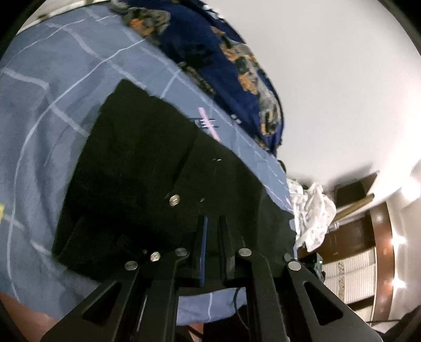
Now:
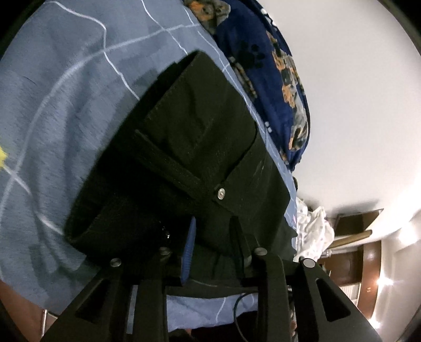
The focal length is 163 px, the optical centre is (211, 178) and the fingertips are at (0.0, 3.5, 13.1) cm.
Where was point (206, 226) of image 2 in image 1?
[168, 232]
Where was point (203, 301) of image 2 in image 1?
[185, 299]
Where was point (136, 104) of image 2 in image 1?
[86, 141]
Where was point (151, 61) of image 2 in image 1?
[93, 98]
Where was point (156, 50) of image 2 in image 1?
[96, 86]
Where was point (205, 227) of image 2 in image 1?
[168, 233]
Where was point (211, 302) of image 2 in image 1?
[194, 299]
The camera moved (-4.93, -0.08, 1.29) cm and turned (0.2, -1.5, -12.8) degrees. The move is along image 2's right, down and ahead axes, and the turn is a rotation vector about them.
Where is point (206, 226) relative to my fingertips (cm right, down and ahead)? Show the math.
In image 1: (168, 232)
Lens distortion: too large to triangulate
Depth by eye ≈ 14.3 cm
Right of the camera ≈ -0.4 cm
Down from the camera ≈ 4.4 cm
From the fingertips = (right, down, depth) - fingertips = (-0.4, 4.4, 14.3) - (0.0, 3.5, 13.1) = (-0.4, 0.9, 1.2) cm
Would closing now pinch that exact spot? maybe
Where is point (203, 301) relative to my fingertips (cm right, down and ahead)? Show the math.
In image 1: (185, 299)
Lens distortion: too large to triangulate
Depth by eye ≈ 14.1 cm
Right of the camera ≈ -0.8 cm
Down from the camera ≈ 13.7 cm
From the fingertips = (right, down, depth) - fingertips = (-0.8, 13.7, 14.1) - (0.0, 3.5, 13.1) = (-0.8, 10.2, 1.0) cm
Would closing now pinch that exact spot? no
